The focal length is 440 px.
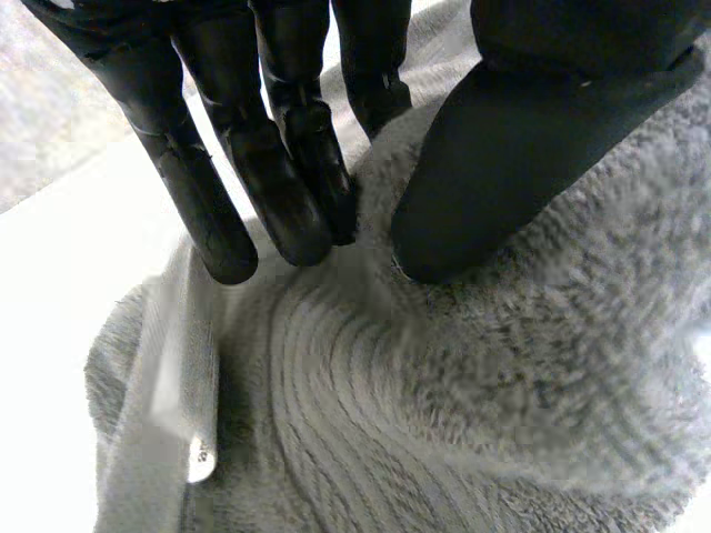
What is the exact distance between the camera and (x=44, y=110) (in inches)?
20.66

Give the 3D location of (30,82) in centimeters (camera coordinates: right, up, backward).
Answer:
(-38.3, 22.1, -50.8)

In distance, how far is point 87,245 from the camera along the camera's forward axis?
0.381 m

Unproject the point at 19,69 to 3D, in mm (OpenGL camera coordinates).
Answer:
(-389, 232, -499)

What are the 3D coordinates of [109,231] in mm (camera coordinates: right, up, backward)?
(-221, 35, -387)

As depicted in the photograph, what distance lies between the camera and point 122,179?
474 millimetres

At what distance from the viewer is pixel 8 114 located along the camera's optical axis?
506mm

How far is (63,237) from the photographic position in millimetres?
414

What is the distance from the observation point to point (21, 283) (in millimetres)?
369

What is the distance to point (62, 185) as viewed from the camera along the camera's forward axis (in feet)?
1.747

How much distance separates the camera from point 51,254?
393 mm

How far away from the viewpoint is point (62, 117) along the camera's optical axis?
21.17 inches
